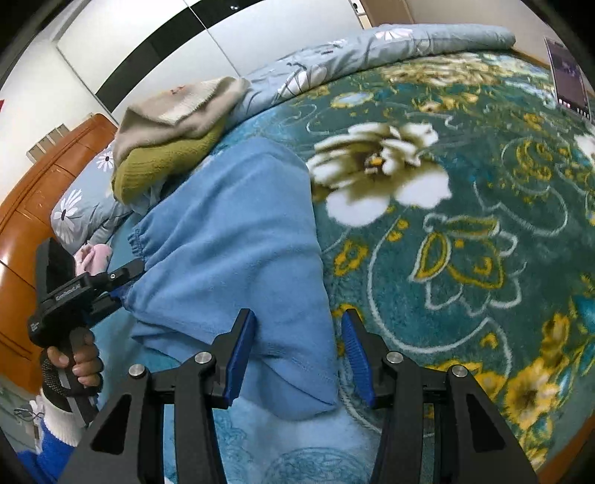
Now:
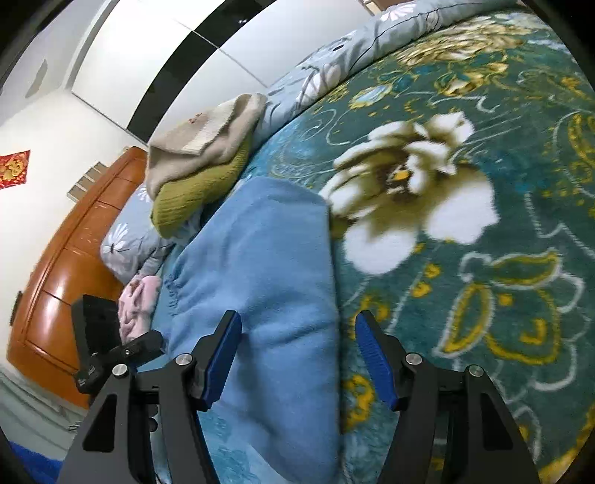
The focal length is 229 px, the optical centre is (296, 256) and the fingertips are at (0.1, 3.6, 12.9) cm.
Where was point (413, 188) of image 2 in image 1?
[386, 170]
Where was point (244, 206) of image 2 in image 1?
[241, 157]
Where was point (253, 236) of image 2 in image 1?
[249, 182]
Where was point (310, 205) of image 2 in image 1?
[299, 169]
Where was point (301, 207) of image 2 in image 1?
[293, 167]
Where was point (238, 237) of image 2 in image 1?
[233, 182]
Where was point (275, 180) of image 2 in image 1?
[274, 143]
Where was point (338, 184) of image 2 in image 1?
[319, 162]
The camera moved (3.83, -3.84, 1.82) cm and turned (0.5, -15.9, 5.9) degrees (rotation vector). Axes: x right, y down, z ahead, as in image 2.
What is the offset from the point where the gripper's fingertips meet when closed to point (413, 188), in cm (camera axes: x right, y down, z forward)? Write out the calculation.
Same point in image 1: (386, 170)
Lens distortion: large, but it has little effect on this depth
Without the rotation = (386, 170) rotated by (-0.5, 15.9, -5.9) degrees = (458, 145)
Shift in x = 458 - 413 = 45 px
Pixels from centre = 458 - 296 = 162 px
Depth = (focal length * move right - pixels from centre * move ahead) / shift = (229 * 3.83 - 162 * 1.82) / 45 = (877.07 - 294.84) / 45 = 582.23 / 45 = 12.9 cm
Right of the camera ~ 7.5 cm
Down from the camera ~ -4.4 cm
Offset = (right, down, depth) - fingertips = (7.5, -4.4, 12.9) - (0.1, 3.6, 12.9) = (7.4, -8.0, 0.0) cm
Between the fingers? no
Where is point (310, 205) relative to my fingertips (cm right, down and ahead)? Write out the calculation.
Same point in image 1: (299, 169)
Lens distortion: small
Without the rotation = (299, 169) rotated by (-0.5, 15.9, -5.9) degrees = (355, 165)
Shift in x = 355 - 310 = 45 px
Pixels from centre = 355 - 296 = 59 px
Depth = (focal length * move right - pixels from centre * move ahead) / shift = (229 * 3.83 - 59 * 1.82) / 45 = (877.07 - 107.38) / 45 = 769.69 / 45 = 17.1 cm
Right of the camera = (x - centre x) * depth / focal length = (310 - 296) * 17.1 / 229 = 1.0 cm
Down from the camera = (y - centre y) * depth / focal length = (205 - 256) * 17.1 / 229 = -3.8 cm
Offset = (right, down, depth) - fingertips = (1.0, -3.8, 17.1) - (0.1, 3.6, 12.9) = (0.9, -7.4, 4.2) cm
Between the fingers? no
